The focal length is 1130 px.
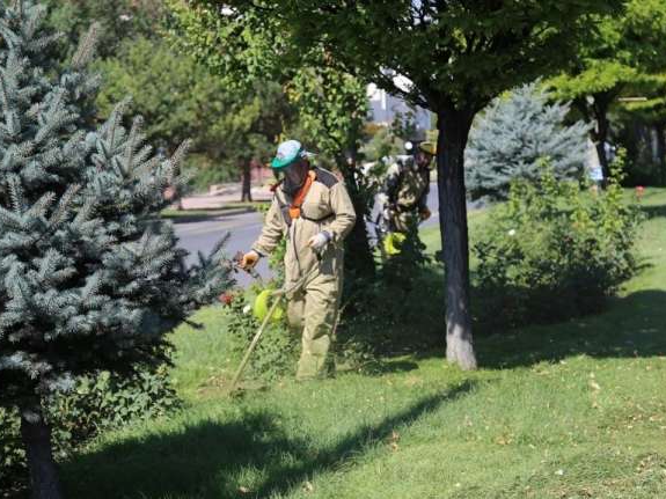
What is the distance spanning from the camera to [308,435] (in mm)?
6403

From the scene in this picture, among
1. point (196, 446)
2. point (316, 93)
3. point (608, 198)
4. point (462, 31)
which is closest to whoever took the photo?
point (196, 446)

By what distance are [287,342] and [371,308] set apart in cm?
129

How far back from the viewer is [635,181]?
138 feet

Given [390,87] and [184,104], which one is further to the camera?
[184,104]

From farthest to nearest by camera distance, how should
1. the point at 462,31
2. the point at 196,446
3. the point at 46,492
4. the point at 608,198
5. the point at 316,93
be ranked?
the point at 608,198, the point at 316,93, the point at 462,31, the point at 196,446, the point at 46,492

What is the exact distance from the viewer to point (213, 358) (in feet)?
31.8

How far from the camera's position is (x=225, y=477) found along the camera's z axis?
5.71 metres

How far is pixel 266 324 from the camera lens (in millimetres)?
8174

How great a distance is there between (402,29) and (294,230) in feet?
5.31

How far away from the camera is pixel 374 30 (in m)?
7.60

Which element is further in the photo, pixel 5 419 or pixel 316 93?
pixel 316 93

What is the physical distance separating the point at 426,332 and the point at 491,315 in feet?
3.65

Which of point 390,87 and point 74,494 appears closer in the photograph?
point 74,494

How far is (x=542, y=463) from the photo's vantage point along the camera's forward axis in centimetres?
562

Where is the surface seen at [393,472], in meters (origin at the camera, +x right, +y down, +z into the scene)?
(0.30, 1.12, 5.68)

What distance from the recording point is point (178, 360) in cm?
967

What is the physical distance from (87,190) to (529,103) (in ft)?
61.7

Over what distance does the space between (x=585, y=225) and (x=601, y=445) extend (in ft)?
24.8

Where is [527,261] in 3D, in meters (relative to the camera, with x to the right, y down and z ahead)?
(2.00, 0.12, 11.62)

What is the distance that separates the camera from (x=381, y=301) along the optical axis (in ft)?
31.7

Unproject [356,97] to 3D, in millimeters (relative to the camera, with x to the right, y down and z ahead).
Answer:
(217, -1418, 10585)

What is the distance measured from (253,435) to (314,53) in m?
3.51
